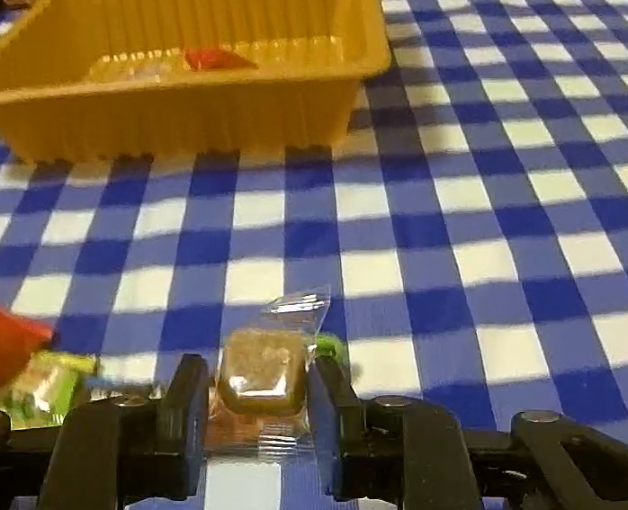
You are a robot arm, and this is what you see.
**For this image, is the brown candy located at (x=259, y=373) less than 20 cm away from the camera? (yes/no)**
Yes

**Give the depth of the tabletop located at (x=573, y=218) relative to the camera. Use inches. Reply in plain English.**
The estimated depth of the tabletop located at (x=573, y=218) from the camera is 13.3 in.

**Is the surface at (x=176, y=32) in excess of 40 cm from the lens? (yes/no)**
Yes

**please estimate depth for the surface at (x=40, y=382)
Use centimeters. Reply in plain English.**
The surface at (x=40, y=382) sits 26.6 cm from the camera.

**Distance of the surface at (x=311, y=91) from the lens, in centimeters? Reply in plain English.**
Relative to the camera, the surface at (x=311, y=91) sits at a depth of 36.5 cm.

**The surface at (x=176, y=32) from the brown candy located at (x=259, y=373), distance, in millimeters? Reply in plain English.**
The segment joining the surface at (x=176, y=32) and the brown candy located at (x=259, y=373) has a length of 452 mm.

